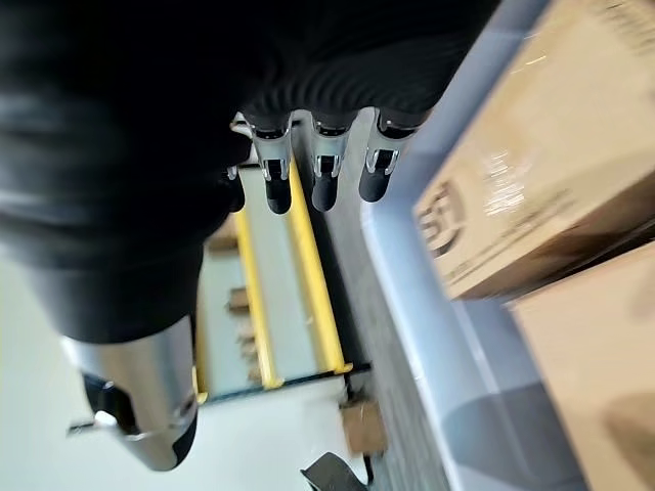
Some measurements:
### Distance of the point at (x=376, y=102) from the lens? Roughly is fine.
8 cm

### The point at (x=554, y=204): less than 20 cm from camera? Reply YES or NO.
NO

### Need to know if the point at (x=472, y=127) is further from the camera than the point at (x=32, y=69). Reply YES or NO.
YES

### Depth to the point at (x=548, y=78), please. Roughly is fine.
27 cm

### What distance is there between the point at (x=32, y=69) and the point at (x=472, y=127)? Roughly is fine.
40 cm

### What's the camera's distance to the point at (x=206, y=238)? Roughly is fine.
7 cm

